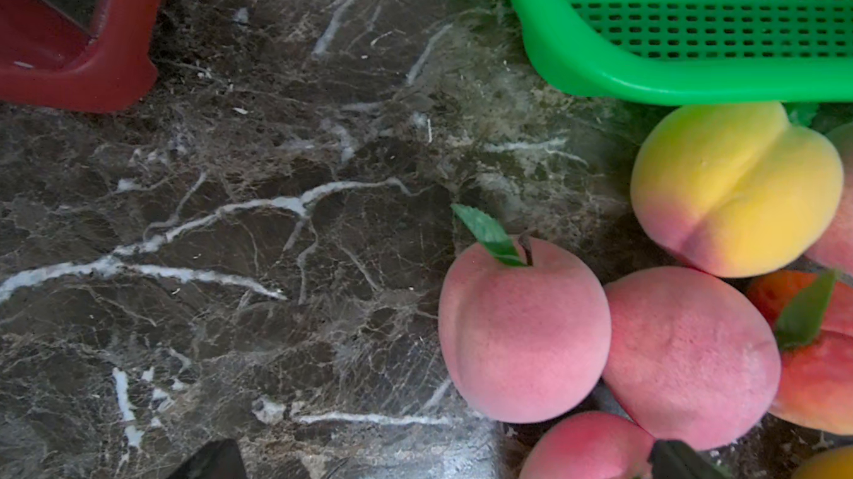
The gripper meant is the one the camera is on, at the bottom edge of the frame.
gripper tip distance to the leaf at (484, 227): 9 centimeters
